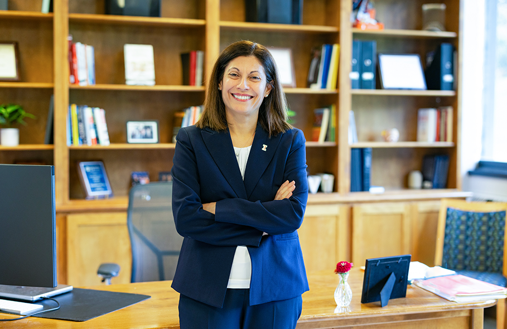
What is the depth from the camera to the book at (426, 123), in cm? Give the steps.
Opposite edges: (427, 108), (426, 141)
Real span across the line of sight ≈ 28.3 cm
Apparent span = sqrt((427 - 426)^2 + (141 - 108)^2) = 33 px
Focal length ≈ 450 px
Distance = focal length * real span / apparent span = 450 * 28.3 / 33 = 385.9 cm
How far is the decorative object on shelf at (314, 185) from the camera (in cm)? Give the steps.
Opposite edges: (314, 175), (314, 193)
Real span across the line of sight ≈ 14.5 cm
Apparent span = 193 - 175 = 18 px
Distance = focal length * real span / apparent span = 450 * 14.5 / 18 = 362.5 cm
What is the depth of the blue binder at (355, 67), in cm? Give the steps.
Opposite edges: (356, 40), (354, 88)
Real span across the line of sight ≈ 38.0 cm
Apparent span = sqrt((356 - 354)^2 + (88 - 40)^2) = 48 px
Distance = focal length * real span / apparent span = 450 * 38.0 / 48 = 356.2 cm
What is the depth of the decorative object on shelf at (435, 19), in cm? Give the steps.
Opposite edges: (433, 3), (433, 31)
Real span across the line of sight ≈ 22.8 cm
Apparent span = 31 - 3 = 28 px
Distance = focal length * real span / apparent span = 450 * 22.8 / 28 = 366.4 cm
